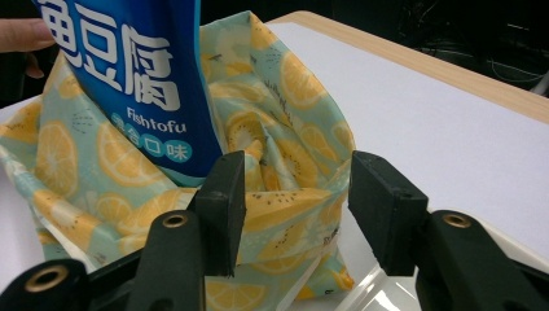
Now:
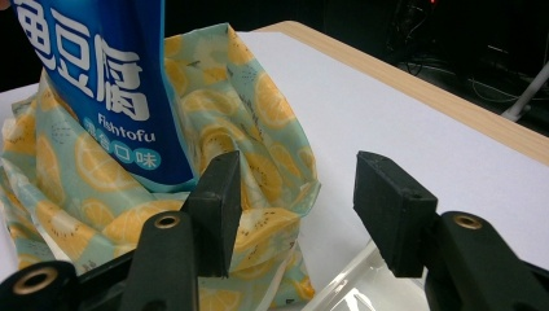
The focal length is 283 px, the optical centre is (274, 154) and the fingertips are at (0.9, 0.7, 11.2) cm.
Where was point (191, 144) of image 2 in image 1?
[220, 132]
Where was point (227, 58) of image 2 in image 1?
[249, 46]
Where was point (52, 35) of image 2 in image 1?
[77, 31]
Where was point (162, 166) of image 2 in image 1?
[193, 158]
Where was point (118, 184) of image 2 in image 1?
[142, 179]
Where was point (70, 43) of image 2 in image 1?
[96, 37]
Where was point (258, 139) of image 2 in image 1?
[287, 124]
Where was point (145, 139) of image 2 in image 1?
[176, 130]
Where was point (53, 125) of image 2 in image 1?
[76, 113]
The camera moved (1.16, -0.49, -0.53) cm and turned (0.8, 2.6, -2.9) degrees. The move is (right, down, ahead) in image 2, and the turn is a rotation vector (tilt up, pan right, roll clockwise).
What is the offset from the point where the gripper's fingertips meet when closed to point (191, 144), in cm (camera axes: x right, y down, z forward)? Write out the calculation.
In image 1: (220, 132)
Lens distortion: small
Without the rotation = (220, 132) rotated by (-0.8, -2.6, 2.9) degrees = (208, 133)
Disparity in x = 208 − 191 = 17 px
Pixels from centre = 208 − 274 = -66 px
Depth = (focal length × move right − pixels from centre × move ahead) / disparity = (283 × 1.16 − (-66) × (-0.53)) / 17 = (328.28 − 34.98) / 17 = 293.3 / 17 = 17.3 cm
Right of the camera = (x − centre x) × depth / focal length = (191 − 274) × 17.3 / 283 = -5.1 cm
Down from the camera = (y − centre y) × depth / focal length = (144 − 154) × 17.3 / 283 = -0.6 cm
Offset = (right, down, depth) − fingertips = (-5.1, -0.6, 17.3) − (0.9, 0.7, 11.2) = (-6.0, -1.3, 6.1) cm
Would closing now pinch that exact spot? no
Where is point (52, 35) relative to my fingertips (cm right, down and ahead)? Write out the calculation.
In image 1: (77, 31)
Lens distortion: small
Without the rotation = (77, 31) rotated by (-0.8, -2.6, 2.9) degrees = (65, 21)
Disparity in y = 21 − 35 = -14 px
Pixels from centre = 21 − 154 = -133 px
Depth = (focal length × move down − pixels from centre × move ahead) / disparity = (283 × (-0.49) − (-133) × (-0.53)) / (-14) = (-138.67 − 70.49) / (-14) = -209.16 / (-14) = 14.9 cm
Right of the camera ≈ -11.8 cm
Down from the camera ≈ -6.4 cm
Offset = (right, down, depth) − fingertips = (-11.8, -6.4, 14.9) − (0.9, 0.7, 11.2) = (-12.7, -7.1, 3.7) cm
Would closing now pinch that exact spot? no
